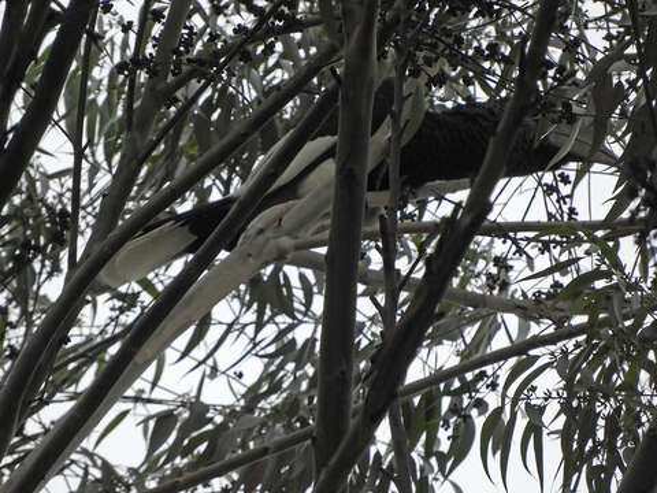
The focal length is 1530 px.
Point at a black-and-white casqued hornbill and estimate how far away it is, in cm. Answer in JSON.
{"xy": [312, 166], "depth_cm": 206.3}
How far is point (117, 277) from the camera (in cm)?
193.7
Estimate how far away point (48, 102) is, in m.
1.55
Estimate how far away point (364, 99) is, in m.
1.28
